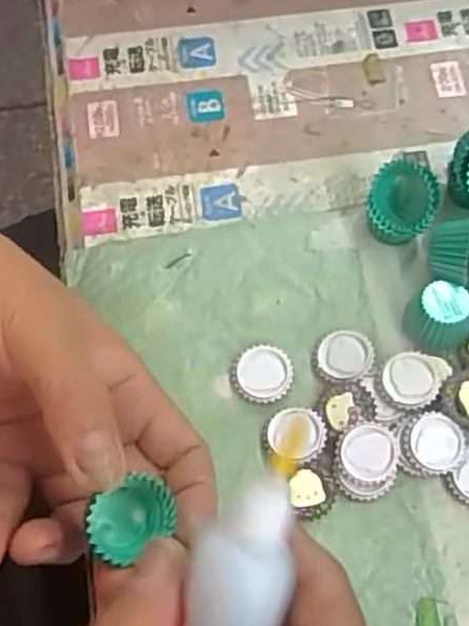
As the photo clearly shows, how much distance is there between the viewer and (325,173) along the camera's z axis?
0.39 metres

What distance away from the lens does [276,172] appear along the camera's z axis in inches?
15.23

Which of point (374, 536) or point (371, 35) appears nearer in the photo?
point (374, 536)

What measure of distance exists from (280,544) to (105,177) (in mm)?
245

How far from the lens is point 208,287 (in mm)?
360

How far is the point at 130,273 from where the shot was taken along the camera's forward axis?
14.25 inches

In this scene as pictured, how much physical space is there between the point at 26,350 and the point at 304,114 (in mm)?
223

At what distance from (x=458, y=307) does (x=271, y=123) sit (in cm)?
14.6

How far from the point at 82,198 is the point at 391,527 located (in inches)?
8.81

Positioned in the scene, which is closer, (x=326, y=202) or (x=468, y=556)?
(x=468, y=556)

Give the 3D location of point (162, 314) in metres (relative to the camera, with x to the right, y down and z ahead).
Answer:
(-0.035, 0.001, 0.353)

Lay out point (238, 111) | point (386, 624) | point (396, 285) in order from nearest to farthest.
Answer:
point (386, 624)
point (396, 285)
point (238, 111)

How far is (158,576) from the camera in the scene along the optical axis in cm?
20.9

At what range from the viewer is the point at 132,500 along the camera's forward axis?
0.871 feet

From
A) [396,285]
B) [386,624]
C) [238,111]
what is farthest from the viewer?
[238,111]

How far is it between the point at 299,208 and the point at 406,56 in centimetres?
11.5

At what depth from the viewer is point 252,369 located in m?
0.34

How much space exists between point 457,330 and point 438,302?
1.9 centimetres

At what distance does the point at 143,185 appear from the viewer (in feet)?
1.26

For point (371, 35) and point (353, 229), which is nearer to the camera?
point (353, 229)

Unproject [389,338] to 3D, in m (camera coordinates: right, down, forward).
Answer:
(0.075, 0.012, 0.348)

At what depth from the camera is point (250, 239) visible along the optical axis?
0.37 metres

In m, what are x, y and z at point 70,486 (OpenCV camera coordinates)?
(-0.065, 0.069, 0.286)
